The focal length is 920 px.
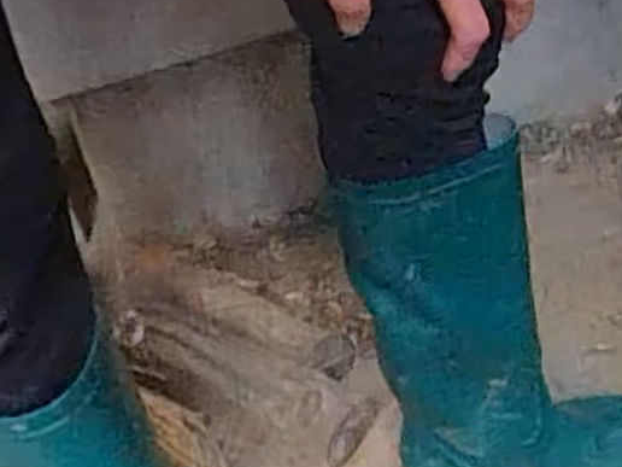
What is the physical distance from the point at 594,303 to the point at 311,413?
0.335 meters

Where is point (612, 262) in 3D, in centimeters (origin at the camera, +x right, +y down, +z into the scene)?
(33.0, 3.2, 97.6)

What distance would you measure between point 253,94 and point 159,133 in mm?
116

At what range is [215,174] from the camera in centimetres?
109.4

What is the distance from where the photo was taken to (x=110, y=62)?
95.3 centimetres

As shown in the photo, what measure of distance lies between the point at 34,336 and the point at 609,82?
3.048ft

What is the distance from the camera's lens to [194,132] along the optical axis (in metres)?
1.089

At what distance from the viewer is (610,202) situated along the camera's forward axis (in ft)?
3.540

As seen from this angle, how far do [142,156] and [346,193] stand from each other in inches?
19.32

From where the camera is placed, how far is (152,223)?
107.3 cm

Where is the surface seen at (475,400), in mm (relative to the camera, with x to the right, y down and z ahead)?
(127, 128, 704)

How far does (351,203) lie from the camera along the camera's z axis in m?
0.645

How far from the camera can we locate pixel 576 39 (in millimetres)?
1180

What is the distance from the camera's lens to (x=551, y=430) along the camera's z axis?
2.309 ft

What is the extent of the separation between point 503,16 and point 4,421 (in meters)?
0.352

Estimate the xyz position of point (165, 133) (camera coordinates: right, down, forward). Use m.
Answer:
(-0.164, -0.116, 1.081)

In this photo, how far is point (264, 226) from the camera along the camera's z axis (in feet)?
3.612
